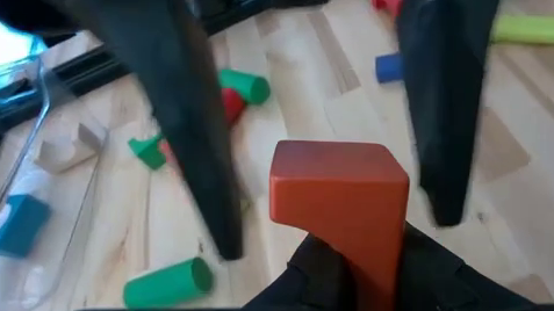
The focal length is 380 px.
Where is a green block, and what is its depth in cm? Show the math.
Location: (178, 283)
Endpoints: (124, 301), (211, 272)
Apparent span = √((211 - 124)² + (301 - 272)²) = 92 px
True span ≈ 6.8 cm
Distance = focal length × true span / apparent span = 380 × 6.8 / 92 = 28.1 cm
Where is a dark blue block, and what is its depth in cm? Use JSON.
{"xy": [13, 230], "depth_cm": 37.8}
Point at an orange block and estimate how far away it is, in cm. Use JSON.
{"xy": [338, 180], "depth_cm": 7.6}
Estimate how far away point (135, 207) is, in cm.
38.1
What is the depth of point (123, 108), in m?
0.487
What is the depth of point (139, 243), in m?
0.353
